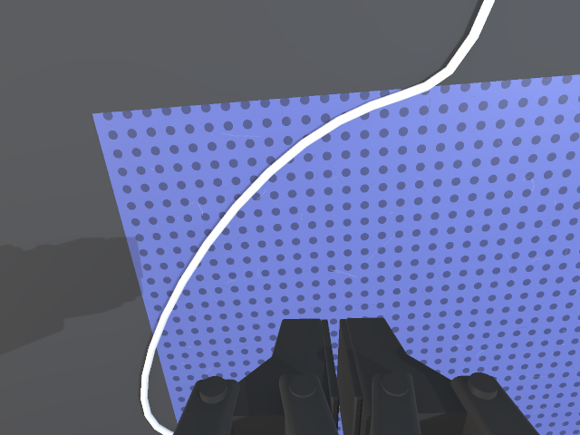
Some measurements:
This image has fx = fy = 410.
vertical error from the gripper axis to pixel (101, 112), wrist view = 3.6 cm up
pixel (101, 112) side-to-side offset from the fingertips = 9.4 cm left
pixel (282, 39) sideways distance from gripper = 1.2 cm left
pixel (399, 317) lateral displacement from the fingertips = 5.4 cm right
